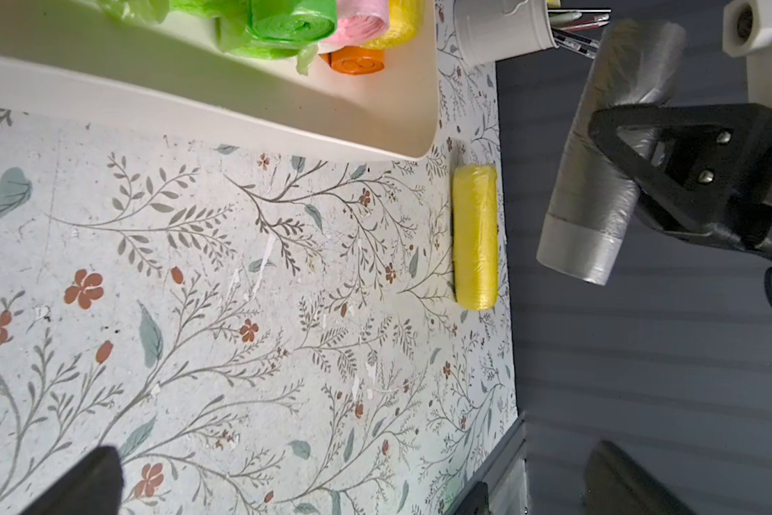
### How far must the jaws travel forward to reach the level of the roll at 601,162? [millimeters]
182 mm.

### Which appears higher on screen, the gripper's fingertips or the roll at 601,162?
The roll at 601,162.

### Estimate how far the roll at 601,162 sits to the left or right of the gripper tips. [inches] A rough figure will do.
6 in right.

